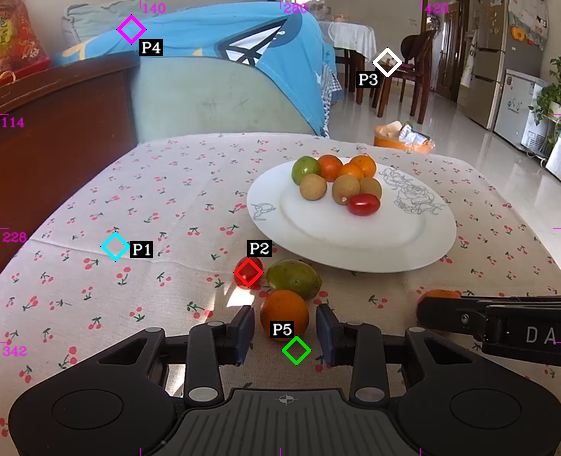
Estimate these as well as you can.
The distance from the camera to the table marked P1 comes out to 23 centimeters.
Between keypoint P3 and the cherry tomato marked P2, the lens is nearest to the cherry tomato marked P2.
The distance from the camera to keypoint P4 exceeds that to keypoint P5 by 20 centimeters.
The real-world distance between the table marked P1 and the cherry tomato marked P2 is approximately 13 centimeters.
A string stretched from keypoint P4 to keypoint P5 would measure 54 centimeters.
